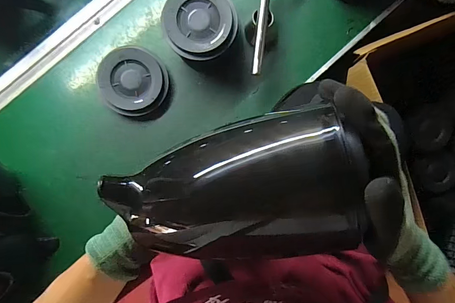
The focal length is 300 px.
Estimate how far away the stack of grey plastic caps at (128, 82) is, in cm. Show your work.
Opposite edges: (96, 82), (170, 82)
Physical size ≈ 13.2 cm
Size in the image = 170 - 96 = 74 px
Depth = focal length · physical size / size in the image = 300 · 13.2 / 74 = 53.5 cm
